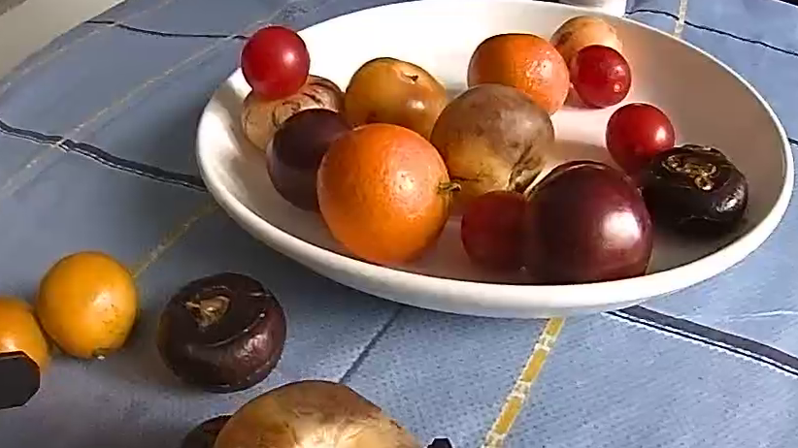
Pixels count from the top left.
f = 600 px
The tomato at [273, 61] sits 0.22 m from the camera.
From the image, the width of the dark brown chestnut at [219, 328] is estimated at 0.04 m.
From the viewpoint of this photo, the dark brown chestnut at [219, 328] is 0.18 m away.
